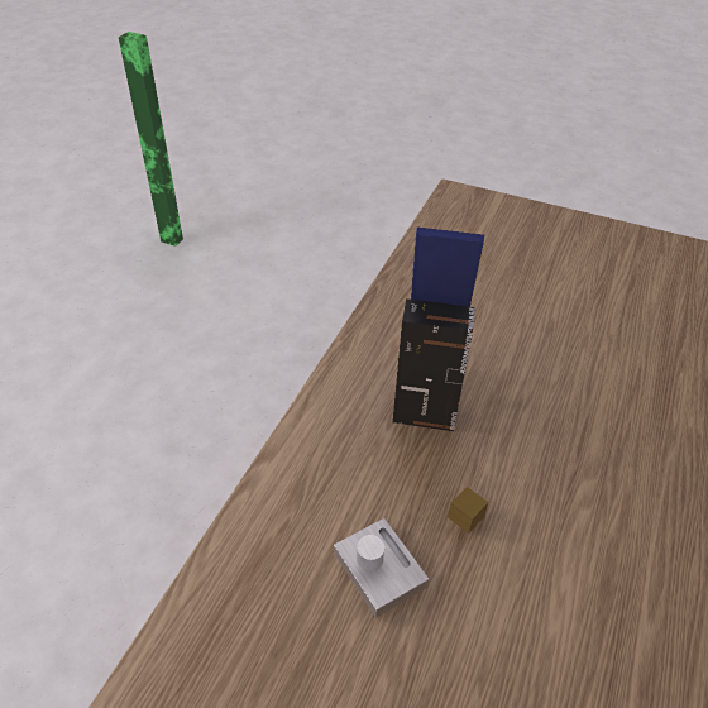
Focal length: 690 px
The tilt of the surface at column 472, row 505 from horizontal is 1°.
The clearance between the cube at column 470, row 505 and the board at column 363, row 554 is 54mm.
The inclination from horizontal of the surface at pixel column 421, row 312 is 0°.
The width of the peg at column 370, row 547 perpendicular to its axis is 23mm.
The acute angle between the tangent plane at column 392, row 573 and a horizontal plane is 0°.
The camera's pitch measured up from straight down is 46°.
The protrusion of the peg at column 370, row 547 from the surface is 18mm.
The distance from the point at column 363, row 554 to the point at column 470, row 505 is 109mm.
